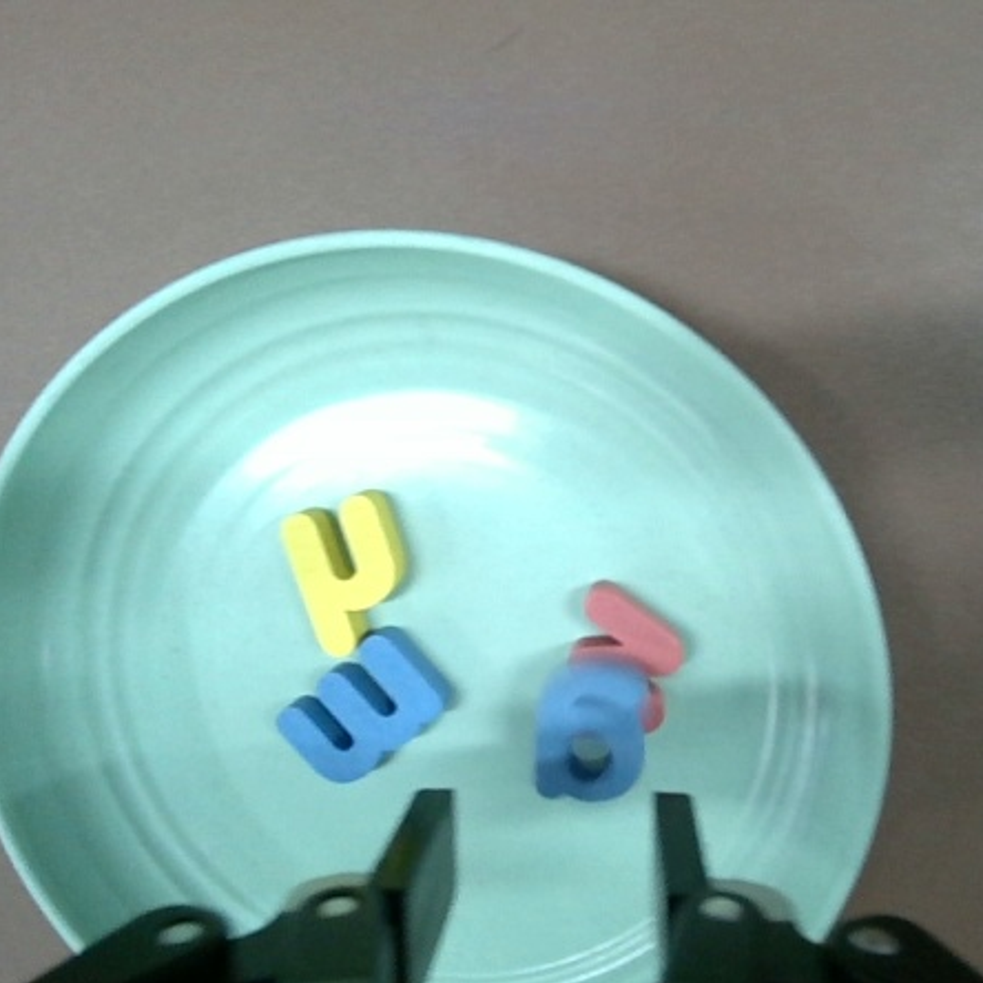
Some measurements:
**how much sideways and how much vertical for the gripper to target the green plate at (x=136, y=443)
Answer in mm. Digits only. Positive means left and up.**
(+93, +81)

**How far must I push the gripper forward so the fingertips line up with the green plate at (x=136, y=443)? Answer in mm. Digits only.**
30

